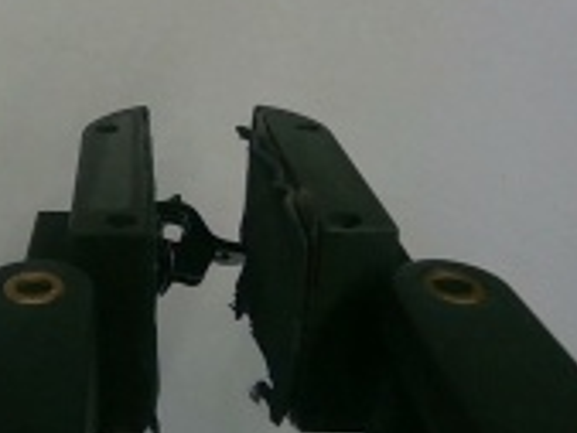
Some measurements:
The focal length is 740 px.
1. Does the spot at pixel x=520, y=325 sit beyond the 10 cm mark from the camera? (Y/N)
N
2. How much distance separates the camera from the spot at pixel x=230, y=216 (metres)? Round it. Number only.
0.16
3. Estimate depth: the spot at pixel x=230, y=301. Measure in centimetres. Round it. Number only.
16
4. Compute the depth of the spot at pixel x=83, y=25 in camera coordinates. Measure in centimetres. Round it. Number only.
17
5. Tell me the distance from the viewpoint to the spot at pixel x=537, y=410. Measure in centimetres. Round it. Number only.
6
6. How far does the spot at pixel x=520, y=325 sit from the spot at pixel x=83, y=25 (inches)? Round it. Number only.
5
